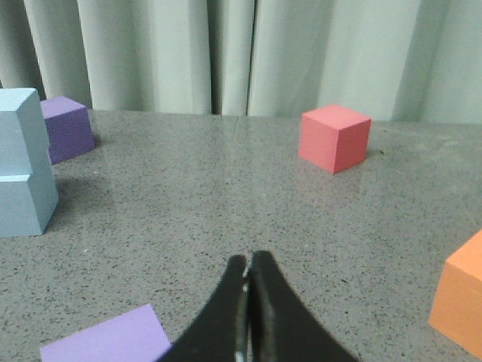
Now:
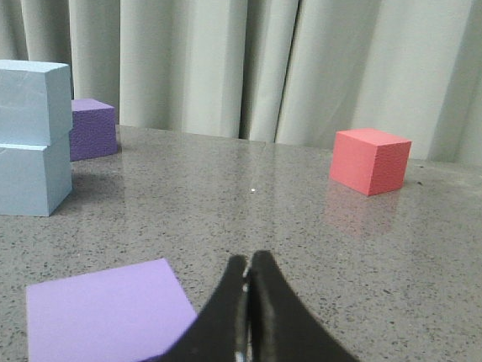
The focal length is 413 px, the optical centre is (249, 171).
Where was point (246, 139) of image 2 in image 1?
[219, 113]
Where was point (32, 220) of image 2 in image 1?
[28, 241]
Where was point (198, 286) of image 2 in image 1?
[183, 296]
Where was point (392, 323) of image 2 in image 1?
[346, 313]
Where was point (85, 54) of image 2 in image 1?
[47, 41]
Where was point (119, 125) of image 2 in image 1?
[93, 110]
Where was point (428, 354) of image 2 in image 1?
[374, 340]
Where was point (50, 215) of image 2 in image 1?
[43, 233]
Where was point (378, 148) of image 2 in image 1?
[339, 132]
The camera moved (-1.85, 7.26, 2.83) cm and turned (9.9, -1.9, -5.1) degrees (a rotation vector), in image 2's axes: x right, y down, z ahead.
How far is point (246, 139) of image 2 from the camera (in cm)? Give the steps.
Match in image 1: (219, 113)
Lens distortion: small
Without the rotation = (219, 113) rotated by (-9.9, 1.9, 5.1) degrees = (235, 183)
Shift in y = 183 − 139 = 44 px
Pixels from centre = 183 − 171 = 12 px
Depth = (focal length × move down − pixels from centre × move ahead) / shift = (413 × 7.26 − 12 × 2.83) / 44 = (2998.38 − 33.96) / 44 = 2964.42 / 44 = 67.4 cm
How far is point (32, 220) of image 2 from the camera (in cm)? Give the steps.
Match in image 1: (28, 241)
Lens distortion: small
Without the rotation = (28, 241) rotated by (-9.9, 1.9, 5.1) degrees = (28, 295)
Shift in y = 295 − 220 = 75 px
Pixels from centre = 295 − 171 = 124 px
Depth = (focal length × move down − pixels from centre × move ahead) / shift = (413 × 7.26 − 124 × 2.83) / 75 = (2998.38 − 350.92) / 75 = 2647.46 / 75 = 35.3 cm
